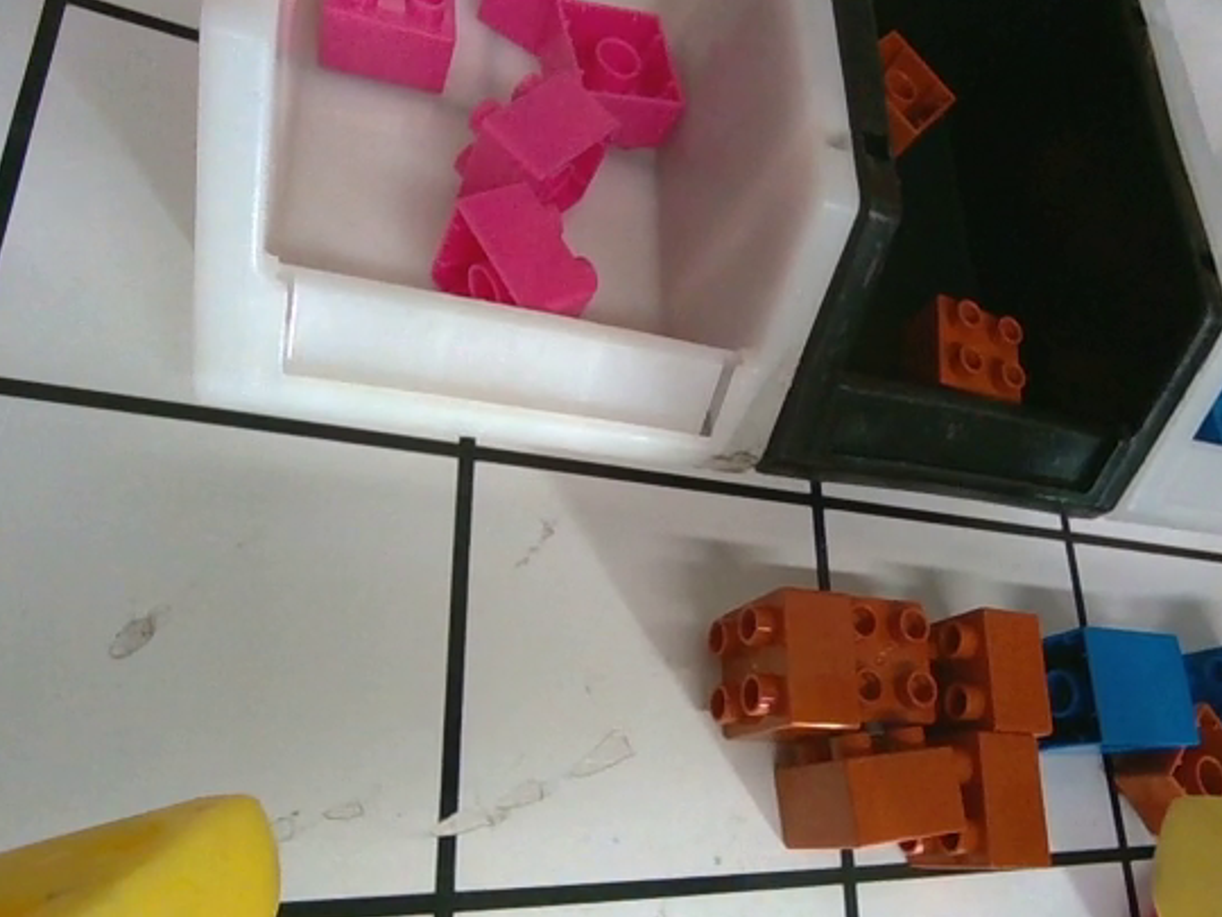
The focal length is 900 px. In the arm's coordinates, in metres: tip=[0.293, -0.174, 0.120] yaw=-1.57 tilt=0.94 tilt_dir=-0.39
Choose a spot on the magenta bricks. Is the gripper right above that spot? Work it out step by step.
Magenta bricks: pixel (528, 173)
Spot straight below the gripper: (459, 857)
Offset right in the image ≈ -0.008 m (measured in the arm's xy plane; from this camera angle, the point appears right of the landing spot)
Offset up in the image ≈ 0.148 m
Image right, in the arm's axes = (cos(yaw), sin(yaw)) = (cos(-1.57), sin(-1.57)) = (0.001, -1.000)
Image up, in the arm's axes = (-sin(yaw), cos(yaw)) = (1.000, 0.001)
Move = offset right × image right + offset up × image up = -0.008 × (0.001, -1.000) + 0.148 × (1.000, 0.001) = (0.148, 0.008) m
New position = tip + move = (0.293, -0.174) + (0.148, 0.008) = (0.441, -0.166) m
Length of the move = √(0.148² + 0.008²) = 0.148 m
Lined up (within 0.02 m)? 0.148 ≥ 0.02, so no
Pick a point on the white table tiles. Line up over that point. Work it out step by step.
White table tiles: pixel (229, 578)
Spot straight below the gripper: (459, 857)
Offset right in the image ≈ -0.053 m
Offset up in the image ≈ 0.053 m
Image right, in the arm's axes = (cos(yaw), sin(yaw)) = (cos(-1.57), sin(-1.57)) = (0.001, -1.000)
Image up, in the arm's axes = (-sin(yaw), cos(yaw)) = (1.000, 0.001)
Move = offset right × image right + offset up × image up = -0.053 × (0.001, -1.000) + 0.053 × (1.000, 0.001) = (0.053, 0.053) m
New position = tip + move = (0.293, -0.174) + (0.053, 0.053) = (0.346, -0.121) m
Length of the move = √(0.053² + 0.053²) = 0.075 m
Lined up before the move (within 0.02 m)? 0.075 ≥ 0.02, so no
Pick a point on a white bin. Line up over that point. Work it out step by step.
White bin: pixel (501, 374)
Spot straight below the gripper: (459, 857)
Offset right in the image ≈ -0.010 m (measured in the arm's xy plane; from this camera angle, the point appears right of the landing spot)
Offset up in the image ≈ 0.092 m
Image right, in the arm's axes = (cos(yaw), sin(yaw)) = (cos(-1.57), sin(-1.57)) = (0.001, -1.000)
Image up, in the arm's axes = (-sin(yaw), cos(yaw)) = (1.000, 0.001)
Move = offset right × image right + offset up × image up = -0.010 × (0.001, -1.000) + 0.092 × (1.000, 0.001) = (0.092, 0.010) m
New position = tip + move = (0.293, -0.174) + (0.092, 0.010) = (0.385, -0.164) m
Length of the move = √(0.092² + 0.010²) = 0.093 m
Lined up before the move (within 0.02 m)? 0.093 ≥ 0.02, so no
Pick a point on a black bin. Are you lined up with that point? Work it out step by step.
Black bin: pixel (931, 453)
Spot straight below the gripper: (459, 857)
Offset right in the image ≈ 0.103 m
Offset up in the image ≈ 0.099 m
Image right, in the arm's axes = (cos(yaw), sin(yaw)) = (cos(-1.57), sin(-1.57)) = (0.001, -1.000)
Image up, in the arm's axes = (-sin(yaw), cos(yaw)) = (1.000, 0.001)
Move = offset right × image right + offset up × image up = 0.103 × (0.001, -1.000) + 0.099 × (1.000, 0.001) = (0.099, -0.103) m
New position = tip + move = (0.293, -0.174) + (0.099, -0.103) = (0.392, -0.277) m
Length of the move = √(0.099² + (-0.103)²) = 0.143 m
Lined up (within 0.02 m)? 0.143 ≥ 0.02, so no
